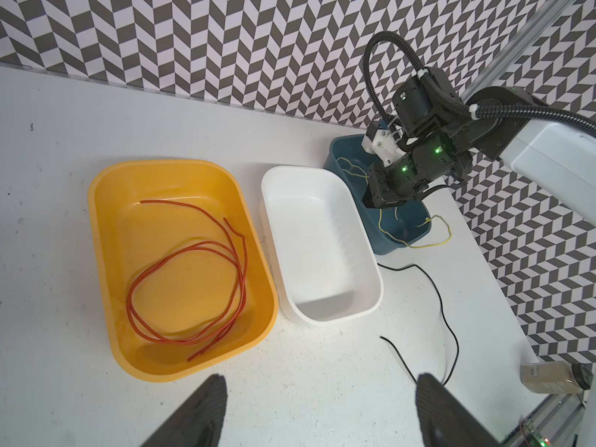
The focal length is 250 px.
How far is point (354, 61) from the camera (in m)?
0.556
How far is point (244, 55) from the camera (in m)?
0.481
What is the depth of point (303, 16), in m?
0.457
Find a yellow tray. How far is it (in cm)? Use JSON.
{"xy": [97, 192], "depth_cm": 29.1}
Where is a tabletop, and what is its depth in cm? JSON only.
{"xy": [27, 250], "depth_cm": 29.0}
